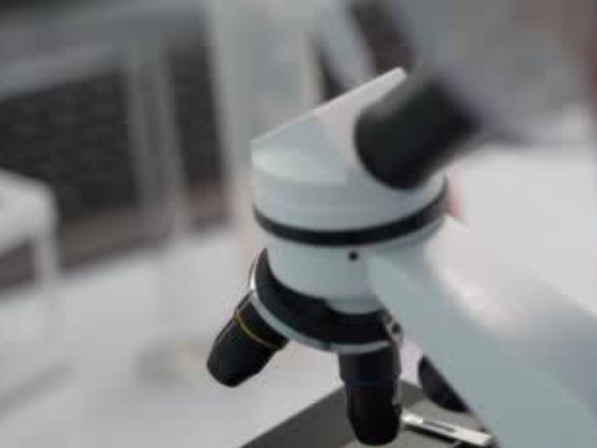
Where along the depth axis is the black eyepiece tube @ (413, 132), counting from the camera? 680 mm
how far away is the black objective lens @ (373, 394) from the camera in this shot 766 mm
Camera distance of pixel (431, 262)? 721 mm
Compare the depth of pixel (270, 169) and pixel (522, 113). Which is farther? pixel (270, 169)
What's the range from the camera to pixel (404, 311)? 721 mm
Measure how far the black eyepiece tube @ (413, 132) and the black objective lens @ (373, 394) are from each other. 117 mm
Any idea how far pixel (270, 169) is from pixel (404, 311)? 59 mm
